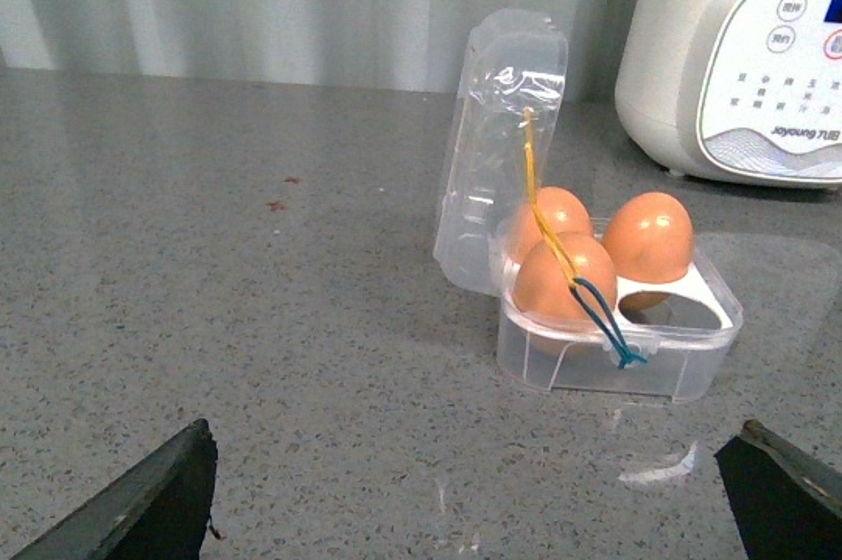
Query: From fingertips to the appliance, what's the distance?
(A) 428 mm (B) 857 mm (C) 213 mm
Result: (A) 428 mm
